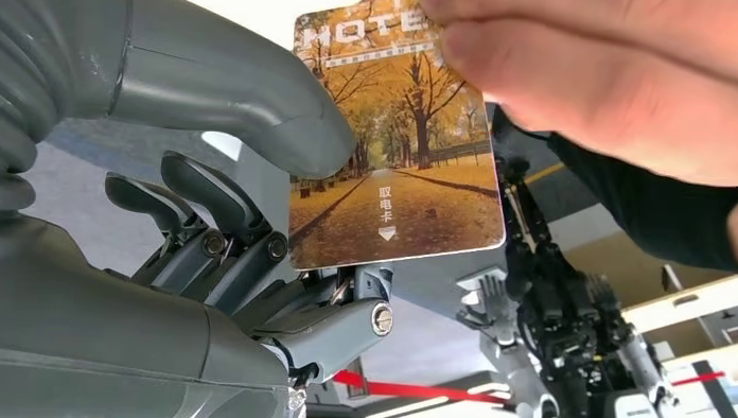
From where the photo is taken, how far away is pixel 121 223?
80.26 inches

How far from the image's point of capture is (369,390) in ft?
5.515

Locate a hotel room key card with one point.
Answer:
[390, 141]

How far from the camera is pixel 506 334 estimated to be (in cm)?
161.6

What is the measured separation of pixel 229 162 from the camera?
181.4cm

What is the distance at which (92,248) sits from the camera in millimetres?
2180
